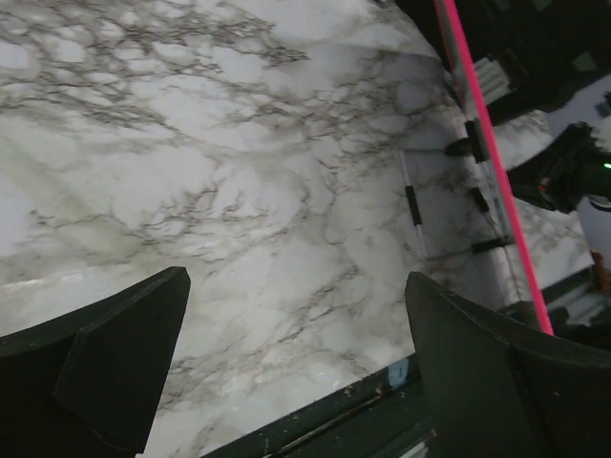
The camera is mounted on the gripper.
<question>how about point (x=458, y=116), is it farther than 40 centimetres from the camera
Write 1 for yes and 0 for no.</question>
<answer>1</answer>
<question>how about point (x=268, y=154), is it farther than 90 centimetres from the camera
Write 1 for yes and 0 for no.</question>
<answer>0</answer>
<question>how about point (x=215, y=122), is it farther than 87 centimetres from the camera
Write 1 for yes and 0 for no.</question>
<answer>0</answer>
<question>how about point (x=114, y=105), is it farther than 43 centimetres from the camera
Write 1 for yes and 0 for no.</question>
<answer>0</answer>
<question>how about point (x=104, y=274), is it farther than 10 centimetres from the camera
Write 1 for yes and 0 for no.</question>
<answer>1</answer>
